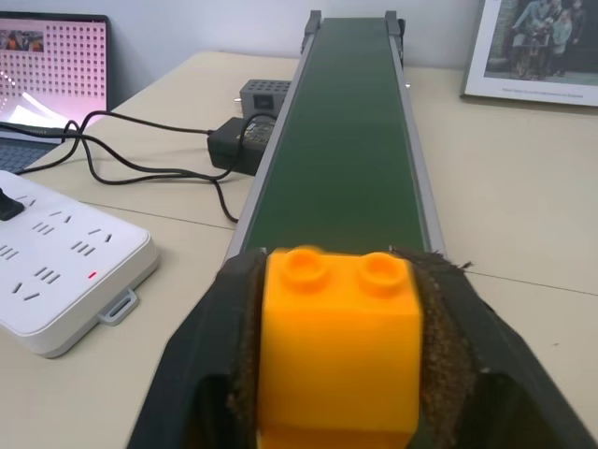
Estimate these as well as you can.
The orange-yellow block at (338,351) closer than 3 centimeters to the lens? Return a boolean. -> False
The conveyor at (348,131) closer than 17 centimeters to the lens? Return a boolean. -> False
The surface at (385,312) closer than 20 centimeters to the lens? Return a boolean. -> True
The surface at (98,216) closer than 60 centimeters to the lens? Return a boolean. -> True
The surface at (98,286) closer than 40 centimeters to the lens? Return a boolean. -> True
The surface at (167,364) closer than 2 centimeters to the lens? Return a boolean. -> False
